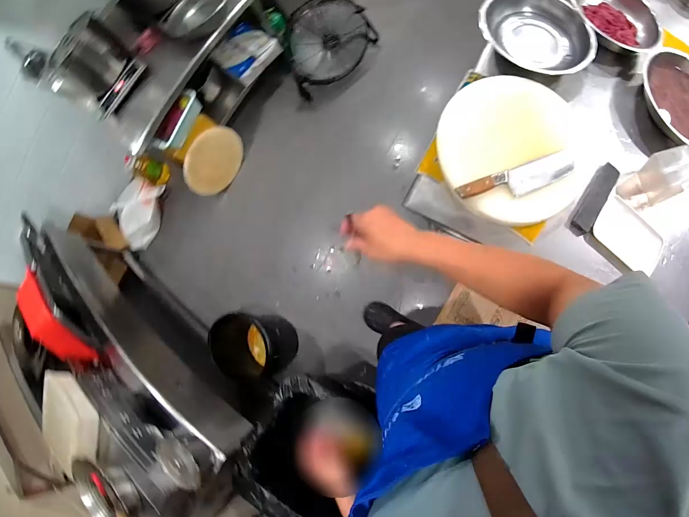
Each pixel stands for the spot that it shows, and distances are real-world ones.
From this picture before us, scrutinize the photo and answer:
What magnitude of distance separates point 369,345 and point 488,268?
1.216 metres

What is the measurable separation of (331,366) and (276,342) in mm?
304

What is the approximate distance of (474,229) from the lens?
2.462ft

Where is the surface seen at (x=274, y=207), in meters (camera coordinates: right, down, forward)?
(-0.351, -0.247, 1.712)

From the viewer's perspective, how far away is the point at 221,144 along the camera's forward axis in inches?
61.09

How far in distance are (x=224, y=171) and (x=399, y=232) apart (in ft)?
4.522

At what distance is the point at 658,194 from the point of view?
1.883ft

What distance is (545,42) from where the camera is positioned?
0.827 meters

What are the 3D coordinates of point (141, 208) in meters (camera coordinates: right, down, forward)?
(-1.220, -0.256, 1.811)

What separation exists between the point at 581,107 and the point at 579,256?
0.389m

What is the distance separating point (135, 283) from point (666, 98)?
2376 mm

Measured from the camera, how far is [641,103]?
25.17 inches

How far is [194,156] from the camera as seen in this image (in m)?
1.476

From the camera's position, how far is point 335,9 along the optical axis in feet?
4.580

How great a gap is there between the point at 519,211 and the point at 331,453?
0.640 m

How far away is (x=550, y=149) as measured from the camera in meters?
0.667

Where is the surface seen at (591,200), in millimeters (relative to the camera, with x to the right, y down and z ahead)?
(577, -120, 660)

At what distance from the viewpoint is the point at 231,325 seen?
1.525 meters
